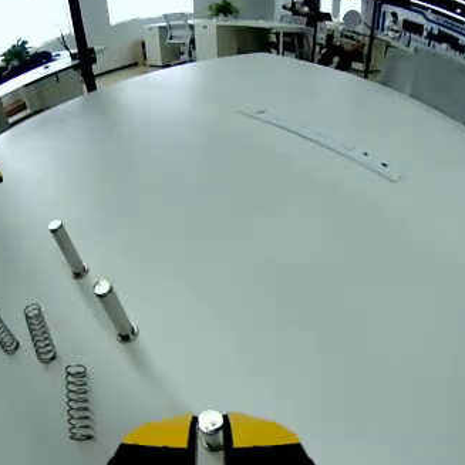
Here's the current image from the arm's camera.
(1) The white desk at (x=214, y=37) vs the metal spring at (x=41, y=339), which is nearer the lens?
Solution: The metal spring
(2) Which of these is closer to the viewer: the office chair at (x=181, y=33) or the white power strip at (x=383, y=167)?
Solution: The white power strip
